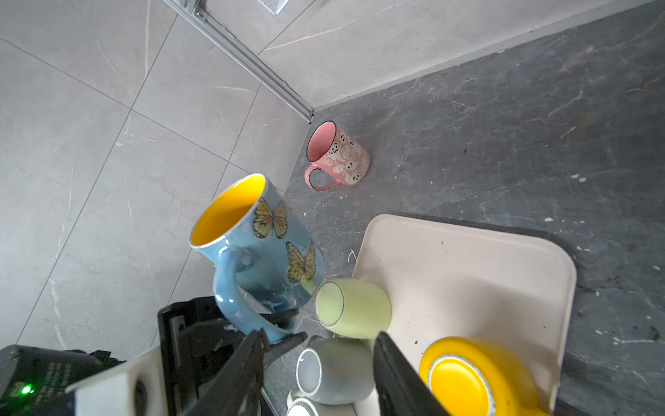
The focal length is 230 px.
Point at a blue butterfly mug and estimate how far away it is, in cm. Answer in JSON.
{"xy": [257, 244], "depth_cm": 18.3}
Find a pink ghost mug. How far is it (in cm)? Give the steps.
Pixel: (336, 155)
Edge pixels: (308, 143), (355, 183)
Apparent size = √((355 − 308)² + (183 − 143)²) = 62 px
Physical size ≈ 12.9 cm
Depth = focal length × physical size ÷ apparent size = 230 × 12.9 ÷ 62 = 47.9 cm
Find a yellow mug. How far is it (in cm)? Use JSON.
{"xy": [479, 380], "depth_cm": 19.2}
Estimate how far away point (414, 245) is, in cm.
37.4
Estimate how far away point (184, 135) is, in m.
0.64
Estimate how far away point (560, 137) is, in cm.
28.8
